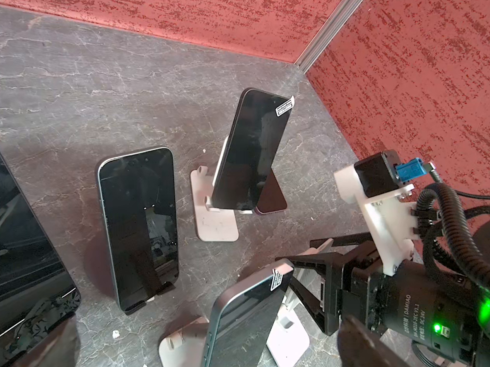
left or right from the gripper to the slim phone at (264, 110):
Right.
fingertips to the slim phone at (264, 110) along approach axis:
24.7 centimeters.
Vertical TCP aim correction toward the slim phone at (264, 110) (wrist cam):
Up.
